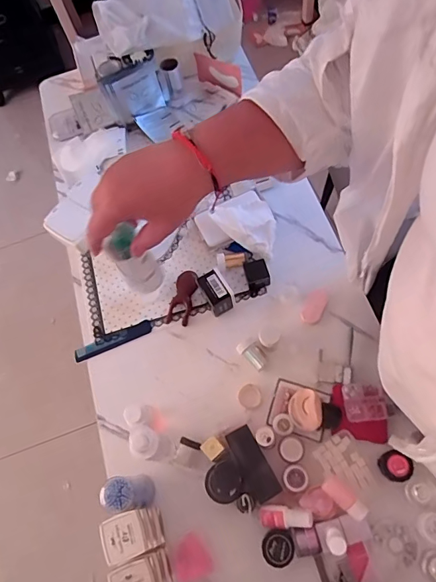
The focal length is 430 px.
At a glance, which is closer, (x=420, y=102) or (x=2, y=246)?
(x=420, y=102)

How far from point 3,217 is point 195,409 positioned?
1632 mm

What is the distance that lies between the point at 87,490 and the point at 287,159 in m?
1.25

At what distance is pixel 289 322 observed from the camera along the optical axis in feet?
2.15

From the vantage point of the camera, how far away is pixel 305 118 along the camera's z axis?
0.40 m

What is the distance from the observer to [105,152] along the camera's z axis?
82.0 centimetres

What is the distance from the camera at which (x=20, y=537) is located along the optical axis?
3.908ft

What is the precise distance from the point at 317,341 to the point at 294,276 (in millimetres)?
113

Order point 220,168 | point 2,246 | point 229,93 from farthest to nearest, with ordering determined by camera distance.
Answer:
point 2,246 > point 229,93 > point 220,168

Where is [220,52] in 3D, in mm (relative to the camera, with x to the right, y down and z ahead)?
(5, -463, 831)

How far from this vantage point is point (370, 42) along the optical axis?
33.7 cm

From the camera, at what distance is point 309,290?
0.68m

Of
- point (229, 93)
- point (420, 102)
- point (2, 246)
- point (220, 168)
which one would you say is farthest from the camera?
point (2, 246)

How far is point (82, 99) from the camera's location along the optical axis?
80.6 centimetres

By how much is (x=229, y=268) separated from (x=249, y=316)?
88 millimetres

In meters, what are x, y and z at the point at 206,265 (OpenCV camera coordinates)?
(-0.020, -0.043, 0.724)

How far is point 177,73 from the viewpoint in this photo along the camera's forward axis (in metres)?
0.83

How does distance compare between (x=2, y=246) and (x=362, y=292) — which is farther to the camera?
(x=2, y=246)

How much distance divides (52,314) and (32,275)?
0.941ft

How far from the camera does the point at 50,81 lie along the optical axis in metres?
0.94

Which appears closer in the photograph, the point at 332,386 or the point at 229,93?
the point at 332,386

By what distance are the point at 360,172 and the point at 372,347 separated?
0.29 meters

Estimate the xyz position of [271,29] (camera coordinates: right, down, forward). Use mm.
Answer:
(253, -1241, 2032)
